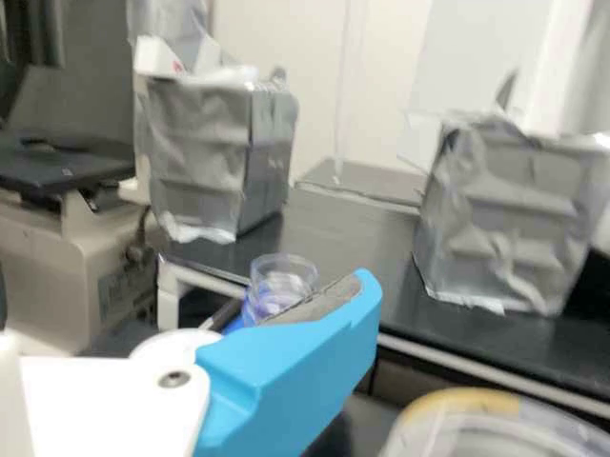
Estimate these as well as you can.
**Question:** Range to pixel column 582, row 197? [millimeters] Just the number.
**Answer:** 259

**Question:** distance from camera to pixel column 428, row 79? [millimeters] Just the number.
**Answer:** 509

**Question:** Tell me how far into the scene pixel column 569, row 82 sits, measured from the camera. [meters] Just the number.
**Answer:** 0.243

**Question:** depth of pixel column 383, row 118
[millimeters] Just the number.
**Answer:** 1070

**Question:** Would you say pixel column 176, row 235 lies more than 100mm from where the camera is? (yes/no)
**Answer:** yes

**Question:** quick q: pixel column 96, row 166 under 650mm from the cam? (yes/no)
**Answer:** yes

